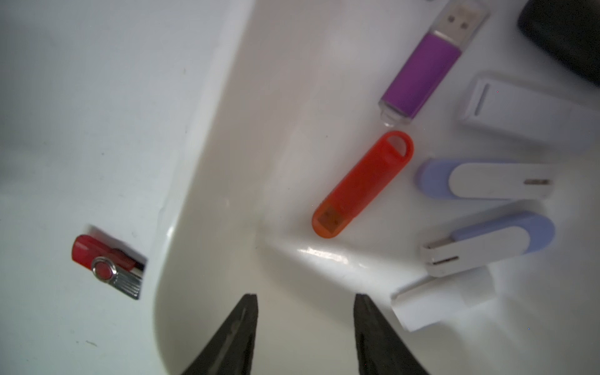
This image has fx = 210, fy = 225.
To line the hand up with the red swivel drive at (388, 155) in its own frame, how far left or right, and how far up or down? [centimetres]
4.3 cm to the right, 5.4 cm up
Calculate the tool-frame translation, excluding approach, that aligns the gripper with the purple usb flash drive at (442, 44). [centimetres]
6.1 cm to the right, 9.9 cm up
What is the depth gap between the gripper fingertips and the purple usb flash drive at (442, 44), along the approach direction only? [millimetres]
45 mm
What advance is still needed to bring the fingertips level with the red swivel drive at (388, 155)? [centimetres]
3.7 cm
